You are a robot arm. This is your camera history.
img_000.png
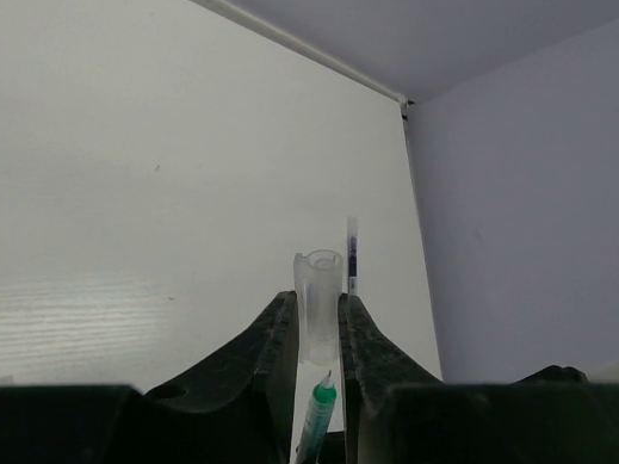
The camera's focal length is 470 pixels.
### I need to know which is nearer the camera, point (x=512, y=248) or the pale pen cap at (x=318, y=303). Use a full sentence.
Between the pale pen cap at (x=318, y=303) and point (x=512, y=248), the nearer to the camera turns out to be the pale pen cap at (x=318, y=303).

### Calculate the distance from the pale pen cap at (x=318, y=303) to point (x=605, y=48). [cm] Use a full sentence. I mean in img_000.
The direct distance between the pale pen cap at (x=318, y=303) and point (x=605, y=48) works out to 70.1 cm.

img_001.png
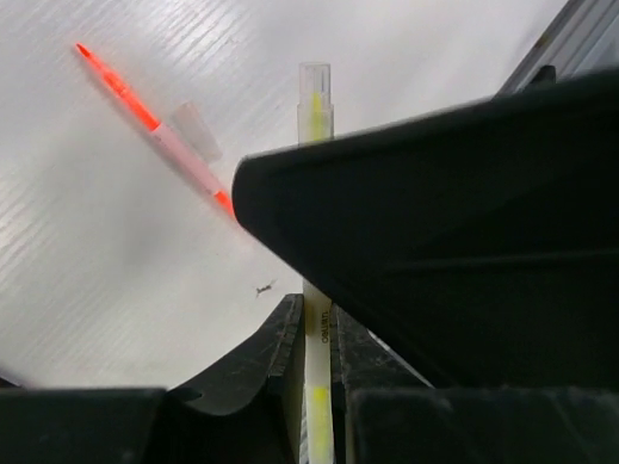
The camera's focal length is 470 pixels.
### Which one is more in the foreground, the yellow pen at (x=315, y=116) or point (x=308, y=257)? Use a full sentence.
Of the two, the yellow pen at (x=315, y=116) and point (x=308, y=257), the one nearest the camera is point (x=308, y=257).

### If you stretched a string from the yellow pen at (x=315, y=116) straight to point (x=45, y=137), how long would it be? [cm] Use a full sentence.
From the yellow pen at (x=315, y=116) to point (x=45, y=137) it is 14.0 cm.

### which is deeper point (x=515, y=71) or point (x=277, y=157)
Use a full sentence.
Comparing point (x=515, y=71) with point (x=277, y=157), the object at greater depth is point (x=515, y=71).

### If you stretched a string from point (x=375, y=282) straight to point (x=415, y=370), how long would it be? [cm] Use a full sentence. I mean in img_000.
The segment joining point (x=375, y=282) and point (x=415, y=370) has a length of 55.6 cm.

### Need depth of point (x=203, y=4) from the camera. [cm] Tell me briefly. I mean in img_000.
In camera coordinates, point (x=203, y=4) has a depth of 52.7 cm.

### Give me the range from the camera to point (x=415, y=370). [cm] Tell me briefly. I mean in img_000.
Along the camera's viewing axis, point (x=415, y=370) is 8.4 cm out.

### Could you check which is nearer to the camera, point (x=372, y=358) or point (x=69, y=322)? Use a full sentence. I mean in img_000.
Between point (x=372, y=358) and point (x=69, y=322), the one that comes first in depth is point (x=372, y=358).

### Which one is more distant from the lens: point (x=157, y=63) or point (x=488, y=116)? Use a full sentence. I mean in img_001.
Of the pair point (x=157, y=63) and point (x=488, y=116), the one farther out is point (x=157, y=63).

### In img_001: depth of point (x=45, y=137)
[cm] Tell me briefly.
Point (x=45, y=137) has a depth from the camera of 20.3 cm.

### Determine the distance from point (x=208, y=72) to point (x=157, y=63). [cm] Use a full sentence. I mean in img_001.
A straight line from point (x=208, y=72) to point (x=157, y=63) would be 2.6 cm long.

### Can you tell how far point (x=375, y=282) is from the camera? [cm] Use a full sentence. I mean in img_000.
Seen from the camera, point (x=375, y=282) lies at a depth of 63.3 cm.

